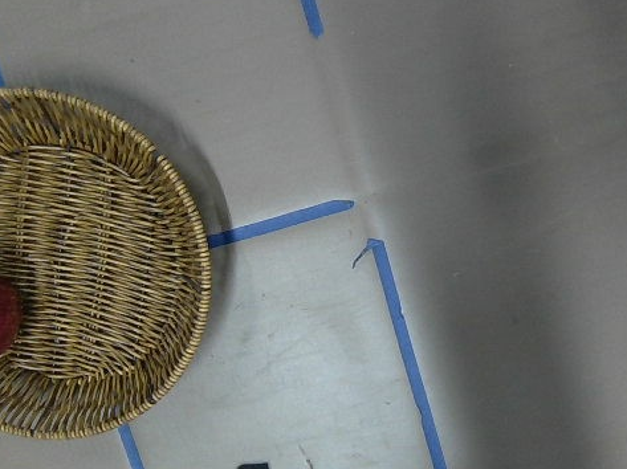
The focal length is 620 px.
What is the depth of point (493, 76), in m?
0.433
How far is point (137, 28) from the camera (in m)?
0.427
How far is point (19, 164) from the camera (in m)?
0.444
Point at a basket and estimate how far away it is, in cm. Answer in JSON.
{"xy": [81, 213], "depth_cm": 44.8}
